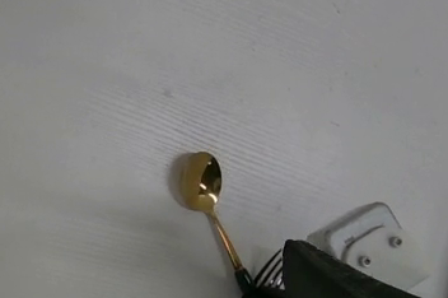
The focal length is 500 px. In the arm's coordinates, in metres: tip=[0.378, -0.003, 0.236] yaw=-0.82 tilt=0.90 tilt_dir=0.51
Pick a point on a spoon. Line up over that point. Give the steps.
Spoon: pixel (203, 170)
Where the gripper would land: (56, 211)
Offset right in the picture ≈ 0.107 m
Offset up in the picture ≈ 0.029 m
Picture right, in the arm's axes = (cos(yaw), sin(yaw)) = (cos(-0.82), sin(-0.82)) = (0.682, -0.731)
Picture up, in the arm's axes = (-sin(yaw), cos(yaw)) = (0.731, 0.682)
Move = offset right × picture right + offset up × picture up = 0.107 × (0.682, -0.731) + 0.029 × (0.731, 0.682) = (0.094, -0.058) m
New position = tip + move = (0.378, -0.003) + (0.094, -0.058) = (0.472, -0.061) m
Distance to move = √(0.094² + (-0.058)²) = 0.110 m
Lined up before the move (within 0.02 m)? 0.110 ≥ 0.02, so no
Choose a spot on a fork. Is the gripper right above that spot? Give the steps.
Fork: pixel (270, 275)
Where the gripper would land: (56, 211)
Offset right in the picture ≈ 0.171 m
Offset up in the picture ≈ -0.057 m
Picture right, in the arm's axes = (cos(yaw), sin(yaw)) = (cos(-0.82), sin(-0.82)) = (0.682, -0.731)
Picture up, in the arm's axes = (-sin(yaw), cos(yaw)) = (0.731, 0.682)
Move = offset right × picture right + offset up × picture up = 0.171 × (0.682, -0.731) + (-0.057) × (0.731, 0.682) = (0.075, -0.164) m
New position = tip + move = (0.378, -0.003) + (0.075, -0.164) = (0.453, -0.167) m
Distance to move = √(0.075² + (-0.164)²) = 0.180 m
Lined up (within 0.02 m)? 0.180 ≥ 0.02, so no
